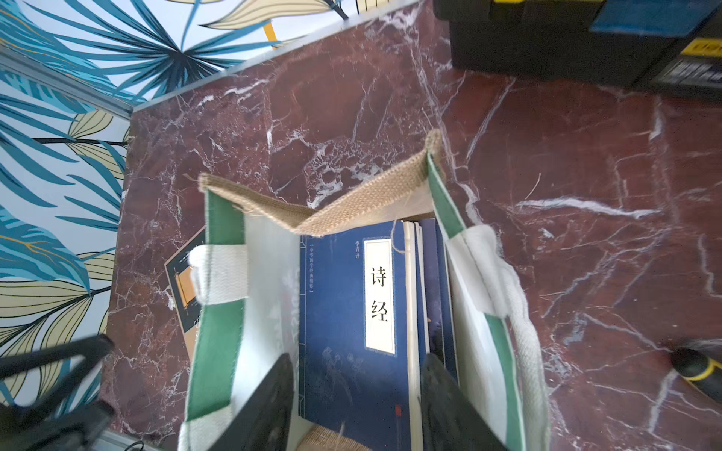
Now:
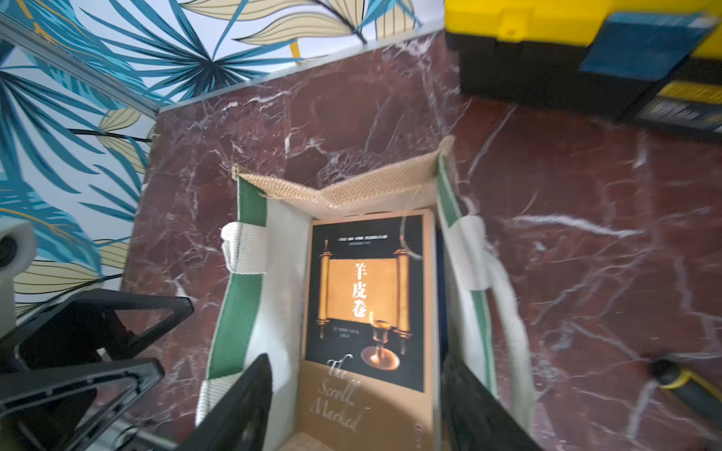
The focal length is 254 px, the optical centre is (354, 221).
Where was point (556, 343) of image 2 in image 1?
[568, 336]
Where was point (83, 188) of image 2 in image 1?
[59, 201]
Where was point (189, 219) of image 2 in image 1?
[174, 226]
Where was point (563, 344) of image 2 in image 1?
[576, 336]
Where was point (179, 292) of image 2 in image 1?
[171, 303]
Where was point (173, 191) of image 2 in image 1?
[155, 196]
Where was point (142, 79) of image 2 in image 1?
[109, 77]
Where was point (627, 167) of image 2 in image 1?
[642, 139]
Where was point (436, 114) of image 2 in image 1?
[428, 93]
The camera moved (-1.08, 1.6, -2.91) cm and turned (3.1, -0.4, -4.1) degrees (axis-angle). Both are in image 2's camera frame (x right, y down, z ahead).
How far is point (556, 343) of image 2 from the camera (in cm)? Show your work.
In image 1: (568, 336)
Lens distortion: small, but non-square pixels can throw off triangulation
Estimated depth ~ 30.4 cm
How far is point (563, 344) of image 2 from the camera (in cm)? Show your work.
In image 1: (576, 336)
Lens distortion: small, but non-square pixels can throw off triangulation
Estimated depth ~ 30.2 cm
